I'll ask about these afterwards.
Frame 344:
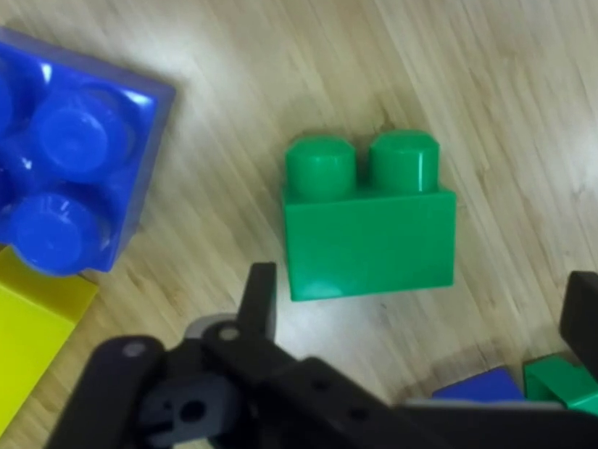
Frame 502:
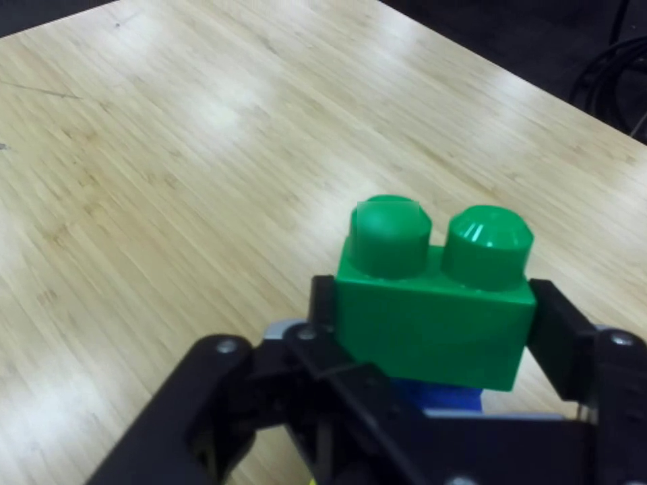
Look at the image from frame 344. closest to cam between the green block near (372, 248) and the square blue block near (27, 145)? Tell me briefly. The square blue block, it seems.
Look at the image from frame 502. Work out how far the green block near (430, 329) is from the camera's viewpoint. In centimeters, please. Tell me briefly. 15 cm from the camera.
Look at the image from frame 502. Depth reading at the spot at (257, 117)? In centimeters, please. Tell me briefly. The spot at (257, 117) sits about 35 cm away.
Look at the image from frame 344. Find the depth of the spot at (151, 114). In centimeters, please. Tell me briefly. Looks like 17 cm.
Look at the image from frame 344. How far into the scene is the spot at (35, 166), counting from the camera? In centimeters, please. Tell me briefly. Approximately 16 cm.
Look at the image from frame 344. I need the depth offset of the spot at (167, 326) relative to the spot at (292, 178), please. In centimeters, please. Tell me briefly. My estimate is 4 cm.
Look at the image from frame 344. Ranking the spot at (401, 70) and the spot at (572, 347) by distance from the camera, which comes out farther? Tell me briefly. I think the spot at (401, 70).
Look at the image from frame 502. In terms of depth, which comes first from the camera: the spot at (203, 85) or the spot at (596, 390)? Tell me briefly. The spot at (596, 390).
